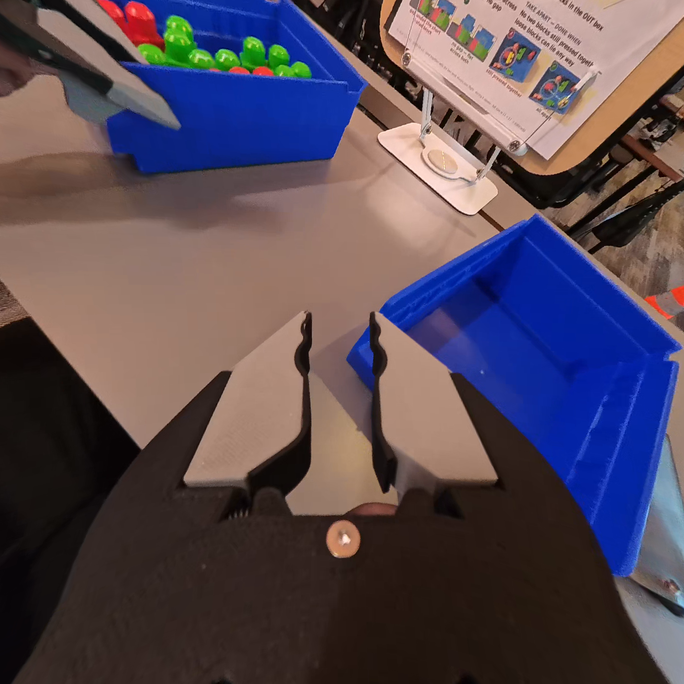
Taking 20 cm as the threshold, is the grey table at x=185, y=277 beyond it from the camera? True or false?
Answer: True.
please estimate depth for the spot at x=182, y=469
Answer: 6 cm.
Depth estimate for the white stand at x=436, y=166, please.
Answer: 52 cm.
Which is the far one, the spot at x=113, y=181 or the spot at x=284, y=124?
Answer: The spot at x=284, y=124.
